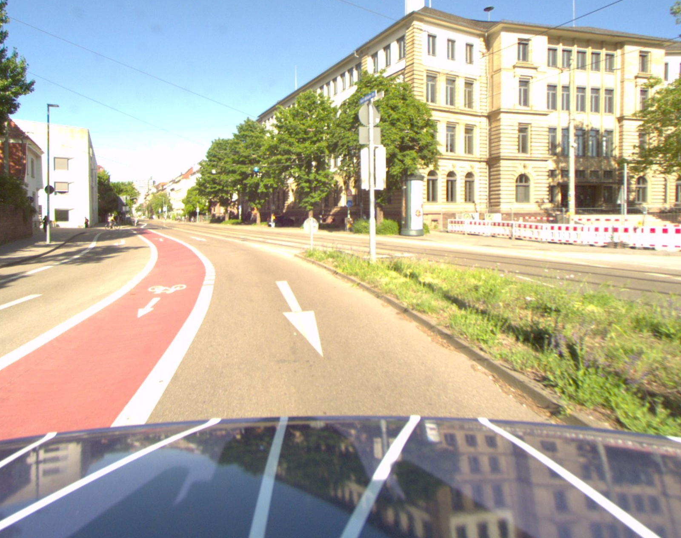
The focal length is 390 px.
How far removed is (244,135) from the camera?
52.3m

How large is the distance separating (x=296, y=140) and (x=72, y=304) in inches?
1332

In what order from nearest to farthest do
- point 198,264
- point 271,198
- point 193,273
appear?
1. point 193,273
2. point 198,264
3. point 271,198

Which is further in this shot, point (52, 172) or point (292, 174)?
point (52, 172)

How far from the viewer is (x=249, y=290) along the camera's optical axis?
8.71 metres

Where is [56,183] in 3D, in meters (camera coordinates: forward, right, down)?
(46.54, -37.94, -11.15)

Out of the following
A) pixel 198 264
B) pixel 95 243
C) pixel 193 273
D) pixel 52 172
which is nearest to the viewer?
pixel 193 273

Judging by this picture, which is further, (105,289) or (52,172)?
(52,172)

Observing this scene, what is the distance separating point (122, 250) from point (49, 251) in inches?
137

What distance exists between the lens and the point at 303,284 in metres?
9.59

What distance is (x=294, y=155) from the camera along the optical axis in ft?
129

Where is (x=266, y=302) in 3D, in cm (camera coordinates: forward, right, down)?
(758, -145, 66)

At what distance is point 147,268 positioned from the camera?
12.5 metres

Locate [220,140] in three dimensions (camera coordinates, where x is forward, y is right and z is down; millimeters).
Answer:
(63829, -20829, -22414)

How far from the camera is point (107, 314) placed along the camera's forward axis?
6.64 m

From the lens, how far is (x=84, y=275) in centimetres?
1119

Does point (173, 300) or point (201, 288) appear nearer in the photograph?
point (173, 300)

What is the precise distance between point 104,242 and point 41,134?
114 feet

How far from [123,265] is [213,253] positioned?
4.42 metres

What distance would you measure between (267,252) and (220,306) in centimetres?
987

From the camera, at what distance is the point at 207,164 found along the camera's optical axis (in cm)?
6637

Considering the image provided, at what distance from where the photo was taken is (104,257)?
16050 millimetres

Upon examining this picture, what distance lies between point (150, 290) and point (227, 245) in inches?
500
